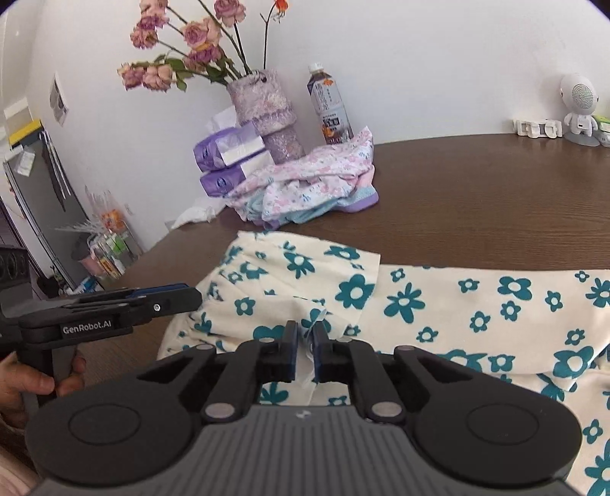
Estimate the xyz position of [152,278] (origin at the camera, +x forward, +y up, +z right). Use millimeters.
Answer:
(416, -34, -248)

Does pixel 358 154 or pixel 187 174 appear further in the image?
pixel 187 174

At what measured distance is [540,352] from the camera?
110 mm

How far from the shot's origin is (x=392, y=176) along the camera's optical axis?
0.410 metres

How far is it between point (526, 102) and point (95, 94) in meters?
1.762

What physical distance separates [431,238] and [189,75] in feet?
2.018

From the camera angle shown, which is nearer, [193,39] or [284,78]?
[193,39]

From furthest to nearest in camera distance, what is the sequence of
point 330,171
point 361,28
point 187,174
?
point 187,174, point 361,28, point 330,171

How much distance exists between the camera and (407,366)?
0.246 ft

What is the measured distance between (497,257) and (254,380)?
0.221m

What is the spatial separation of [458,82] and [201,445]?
2.080ft

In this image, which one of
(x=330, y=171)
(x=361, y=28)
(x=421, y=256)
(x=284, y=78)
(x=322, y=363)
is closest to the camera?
(x=322, y=363)

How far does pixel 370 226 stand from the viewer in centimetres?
31.3

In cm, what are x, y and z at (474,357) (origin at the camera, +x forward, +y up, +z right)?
(13.0, -5.5, 9.3)

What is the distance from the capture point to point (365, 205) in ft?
1.146

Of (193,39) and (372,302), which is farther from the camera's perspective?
(193,39)

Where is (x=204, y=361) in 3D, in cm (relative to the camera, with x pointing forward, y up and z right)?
(7.7, -3.1, -3.0)

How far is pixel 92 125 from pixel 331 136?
1.539 meters

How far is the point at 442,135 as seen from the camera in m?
0.514

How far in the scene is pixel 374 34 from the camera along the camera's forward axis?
17.40 inches

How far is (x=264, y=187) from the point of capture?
0.436 meters

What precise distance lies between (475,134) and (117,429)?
0.651m

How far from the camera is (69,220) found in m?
2.012
